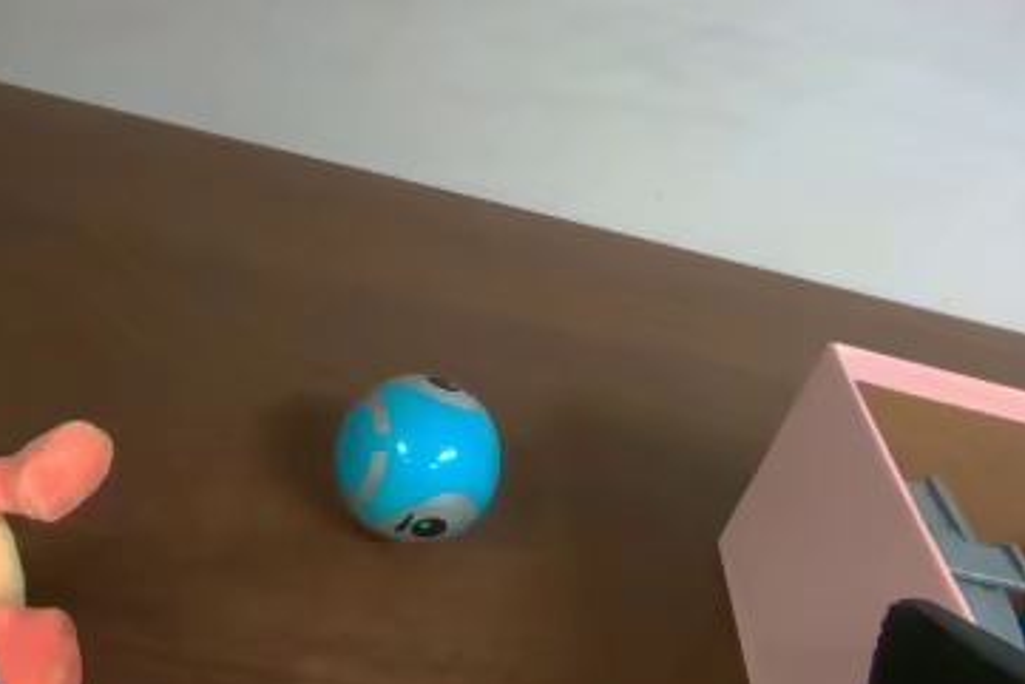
the blue ball aperture needed: 6 cm.
the blue ball z distance from camera: 31 cm.
